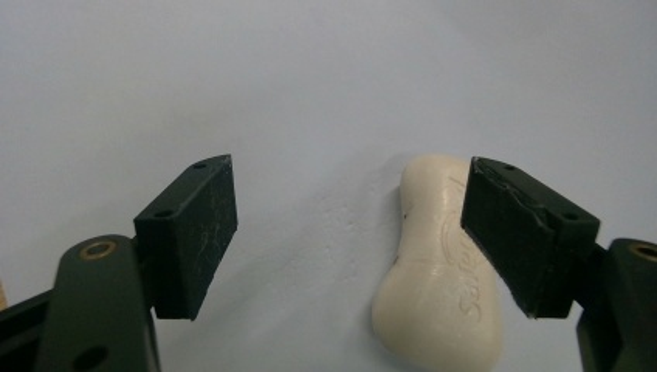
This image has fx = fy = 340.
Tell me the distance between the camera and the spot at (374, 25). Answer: about 231 millimetres
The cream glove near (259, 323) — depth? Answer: no cream glove in this image
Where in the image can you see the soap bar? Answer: (433, 279)
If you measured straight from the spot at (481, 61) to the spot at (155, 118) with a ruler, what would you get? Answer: about 213 millimetres
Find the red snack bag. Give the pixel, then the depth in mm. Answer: not in the image
